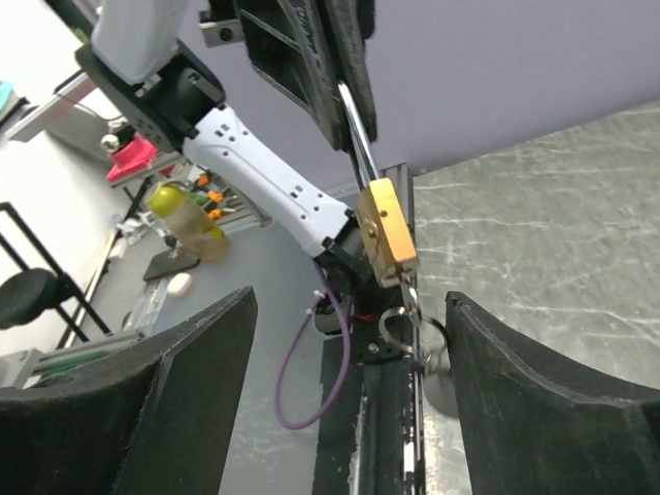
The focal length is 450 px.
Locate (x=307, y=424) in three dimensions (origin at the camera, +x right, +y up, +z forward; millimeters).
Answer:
(-26, -211, 538)

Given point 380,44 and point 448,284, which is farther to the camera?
point 380,44

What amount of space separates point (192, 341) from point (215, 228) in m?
0.813

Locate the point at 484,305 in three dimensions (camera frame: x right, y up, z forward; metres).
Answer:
(0.192, -0.073, 0.545)

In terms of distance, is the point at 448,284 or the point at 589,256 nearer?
the point at 589,256

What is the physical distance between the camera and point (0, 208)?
1.757 m

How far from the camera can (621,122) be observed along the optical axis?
63.3cm

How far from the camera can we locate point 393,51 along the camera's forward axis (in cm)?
66.0

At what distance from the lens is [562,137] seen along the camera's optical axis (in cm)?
67.1

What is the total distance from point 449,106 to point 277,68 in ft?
1.917

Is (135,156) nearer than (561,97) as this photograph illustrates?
No

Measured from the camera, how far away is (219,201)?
103.8cm

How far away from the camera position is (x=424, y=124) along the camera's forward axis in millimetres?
740

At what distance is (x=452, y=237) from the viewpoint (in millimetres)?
644

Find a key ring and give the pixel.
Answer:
[399,322]

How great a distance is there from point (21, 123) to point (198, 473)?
3.102 feet

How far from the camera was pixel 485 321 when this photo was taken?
0.109 m

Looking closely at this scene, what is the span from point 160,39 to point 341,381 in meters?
0.394
